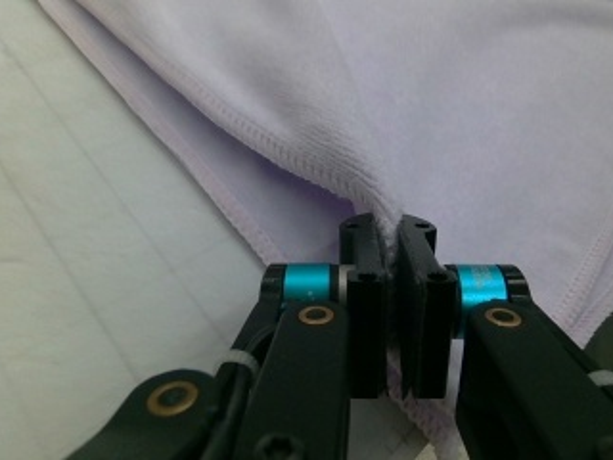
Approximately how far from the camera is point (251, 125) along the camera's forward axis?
0.125 m

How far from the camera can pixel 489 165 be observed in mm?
161

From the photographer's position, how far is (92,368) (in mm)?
97

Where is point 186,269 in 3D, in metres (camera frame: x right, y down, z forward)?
(-0.032, 0.011, 0.115)

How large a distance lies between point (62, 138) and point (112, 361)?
7.2cm

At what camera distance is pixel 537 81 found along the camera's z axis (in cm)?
20.2

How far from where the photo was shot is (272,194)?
0.393 feet

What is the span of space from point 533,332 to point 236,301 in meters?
0.073

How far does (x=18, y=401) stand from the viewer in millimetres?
92

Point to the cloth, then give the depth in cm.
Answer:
(472, 115), 17.6 cm

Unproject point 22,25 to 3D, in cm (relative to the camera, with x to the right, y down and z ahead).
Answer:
(-10.2, -7.4, 15.8)

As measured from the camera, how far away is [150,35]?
0.474 feet

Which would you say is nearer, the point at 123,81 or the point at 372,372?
the point at 372,372

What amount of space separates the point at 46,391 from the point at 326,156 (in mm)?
86

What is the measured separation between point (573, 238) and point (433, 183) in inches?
2.28

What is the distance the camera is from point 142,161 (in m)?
0.131

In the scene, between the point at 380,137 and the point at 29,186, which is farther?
the point at 380,137

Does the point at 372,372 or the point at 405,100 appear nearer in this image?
the point at 372,372
